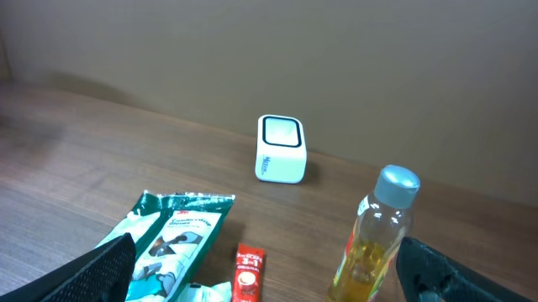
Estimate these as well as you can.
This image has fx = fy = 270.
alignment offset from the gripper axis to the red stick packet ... left by 2.1 cm and down by 17.2 cm
